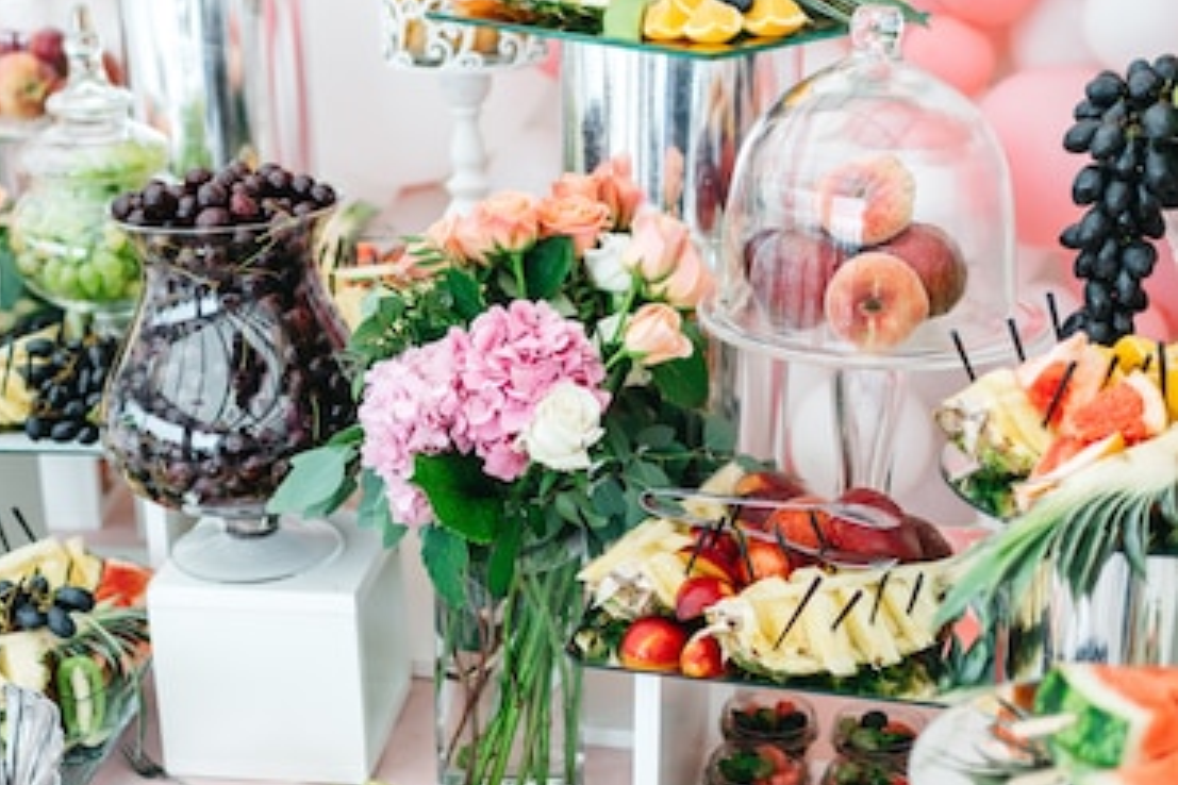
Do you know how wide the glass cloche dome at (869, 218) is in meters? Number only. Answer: 0.22
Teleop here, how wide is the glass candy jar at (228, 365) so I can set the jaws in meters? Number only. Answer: 0.18
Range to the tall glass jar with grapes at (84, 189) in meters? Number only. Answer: 2.65
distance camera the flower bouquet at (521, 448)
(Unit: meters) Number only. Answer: 2.05
